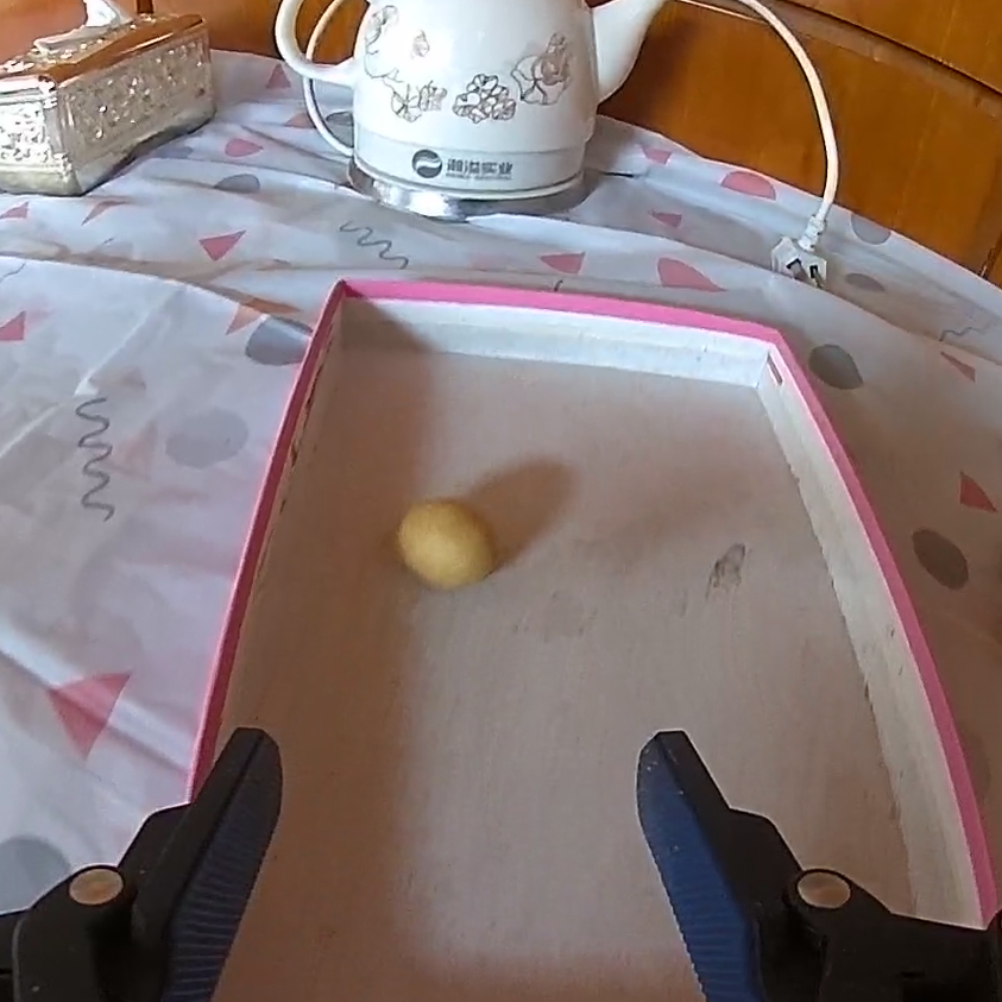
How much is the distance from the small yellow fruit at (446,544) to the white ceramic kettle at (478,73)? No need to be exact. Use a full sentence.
The distance separating the small yellow fruit at (446,544) and the white ceramic kettle at (478,73) is roughly 28 centimetres.
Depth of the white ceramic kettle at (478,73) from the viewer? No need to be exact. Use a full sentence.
The z-distance from the camera to the white ceramic kettle at (478,73) is 32 centimetres.
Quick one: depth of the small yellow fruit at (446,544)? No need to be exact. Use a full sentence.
The small yellow fruit at (446,544) lies at roughly 20 centimetres from the camera.
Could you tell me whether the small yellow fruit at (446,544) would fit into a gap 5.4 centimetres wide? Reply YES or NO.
YES
